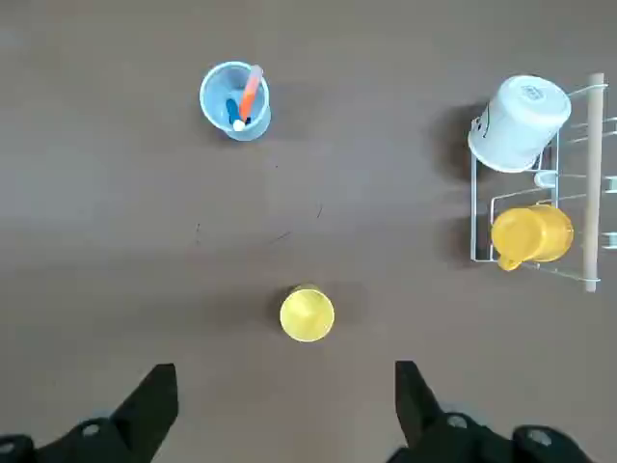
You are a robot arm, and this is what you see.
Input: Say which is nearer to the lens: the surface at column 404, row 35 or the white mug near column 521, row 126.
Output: white mug near column 521, row 126
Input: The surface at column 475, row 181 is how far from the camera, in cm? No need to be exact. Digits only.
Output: 59
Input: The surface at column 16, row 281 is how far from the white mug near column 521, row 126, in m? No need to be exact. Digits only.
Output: 0.77
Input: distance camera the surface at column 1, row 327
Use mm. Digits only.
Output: 608
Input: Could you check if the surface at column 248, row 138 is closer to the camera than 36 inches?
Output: yes
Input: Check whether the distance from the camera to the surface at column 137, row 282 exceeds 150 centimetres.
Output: no
